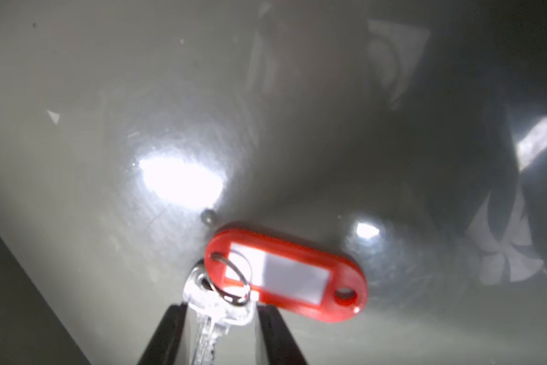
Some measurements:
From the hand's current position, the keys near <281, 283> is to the right.
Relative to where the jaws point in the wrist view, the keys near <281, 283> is 0.009 m up.
